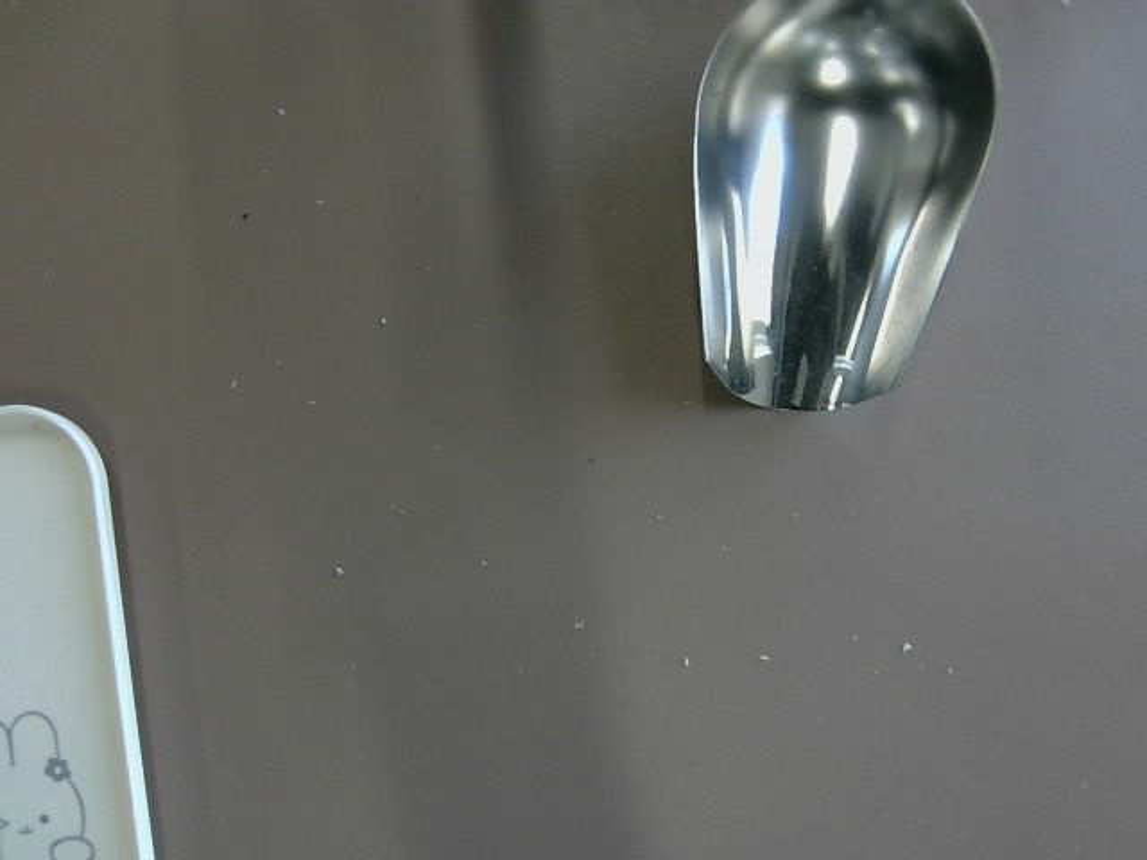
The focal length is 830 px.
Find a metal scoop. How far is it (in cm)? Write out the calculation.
Pixel: (846, 111)
Edges: (698, 205), (968, 205)
Size in the image = 968 - 698 = 270 px
Actual size ~ 9.2 cm
Depth = focal length * actual size / size in the image = 830 * 9.2 / 270 = 28.3 cm
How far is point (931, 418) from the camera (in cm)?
30.6
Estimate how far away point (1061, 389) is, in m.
0.303
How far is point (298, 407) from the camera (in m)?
0.325
